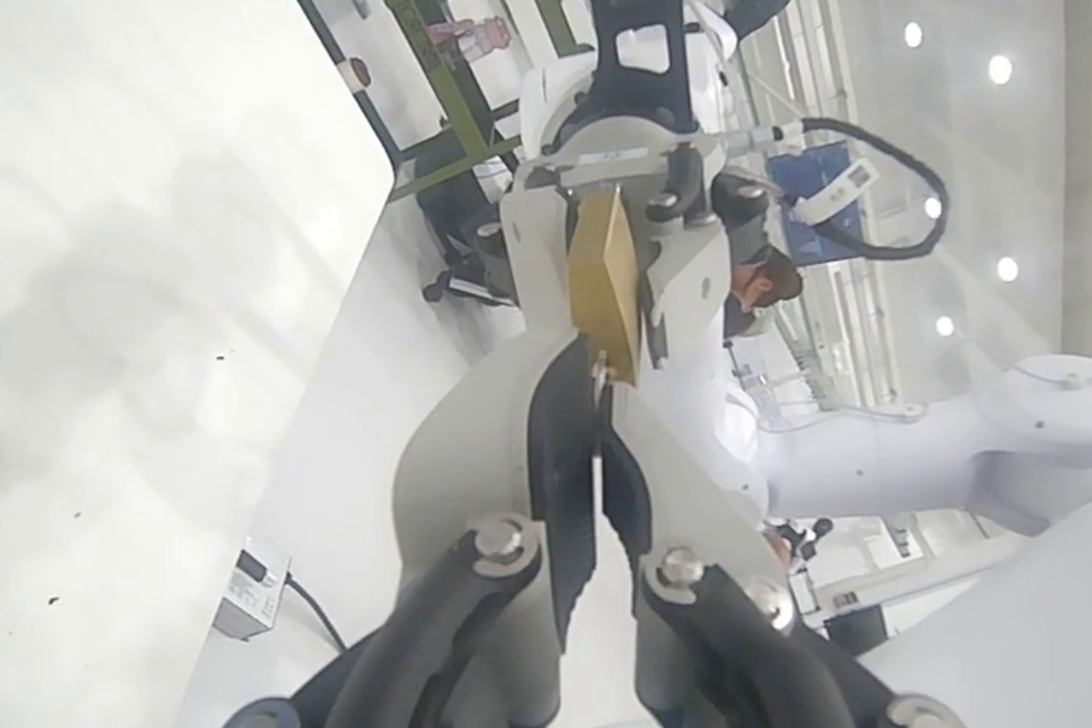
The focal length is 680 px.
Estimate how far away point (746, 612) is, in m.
0.084
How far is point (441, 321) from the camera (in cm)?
232.9
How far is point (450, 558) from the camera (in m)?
0.090
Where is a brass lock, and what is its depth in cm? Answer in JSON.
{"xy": [606, 284], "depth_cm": 13.7}
